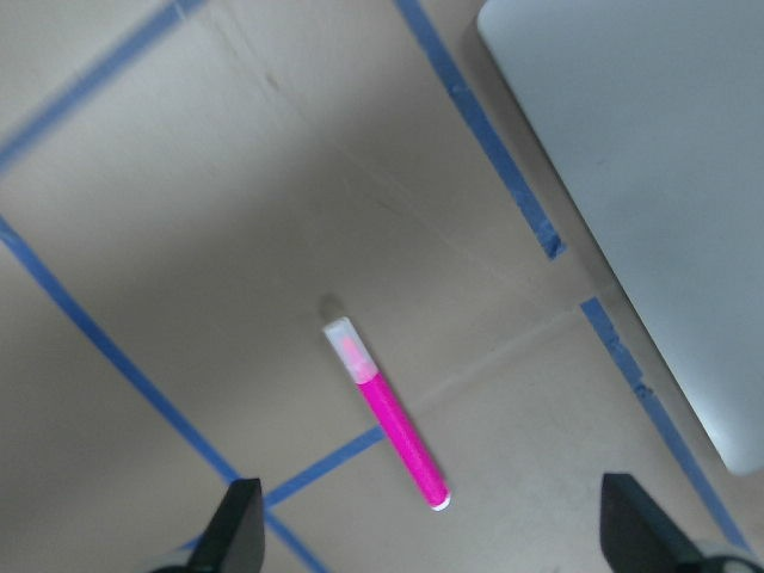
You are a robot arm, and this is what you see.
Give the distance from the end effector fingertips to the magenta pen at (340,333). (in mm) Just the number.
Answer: 183
